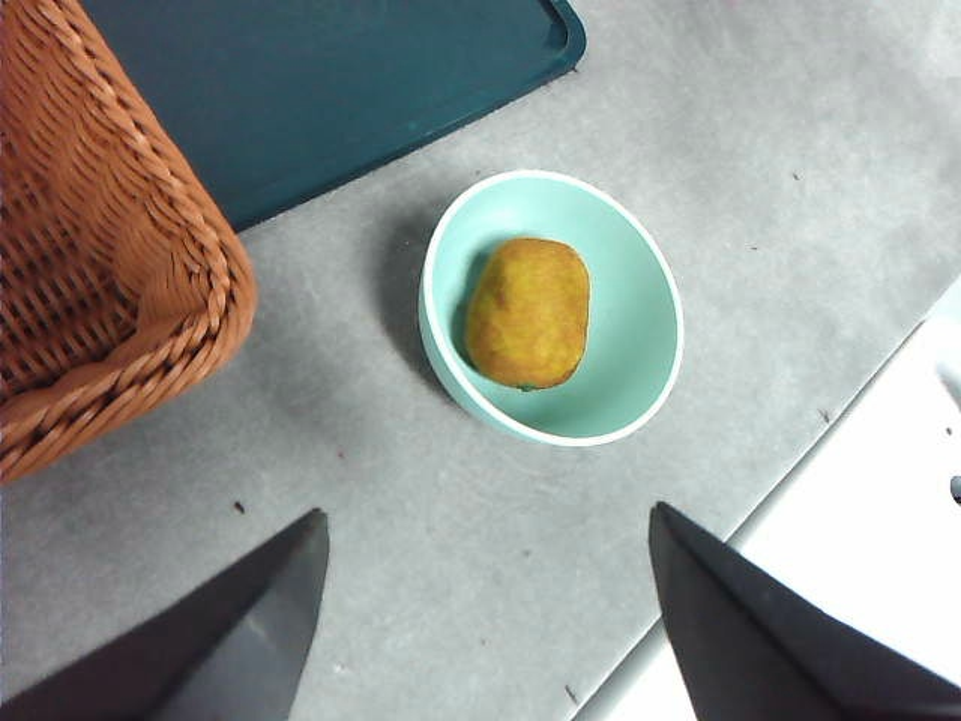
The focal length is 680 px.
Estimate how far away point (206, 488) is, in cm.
26.1
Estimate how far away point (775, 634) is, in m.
0.08
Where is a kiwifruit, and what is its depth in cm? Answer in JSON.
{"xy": [526, 314], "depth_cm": 28.6}
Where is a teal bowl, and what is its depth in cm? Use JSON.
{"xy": [640, 353], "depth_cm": 31.3}
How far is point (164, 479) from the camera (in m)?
0.26
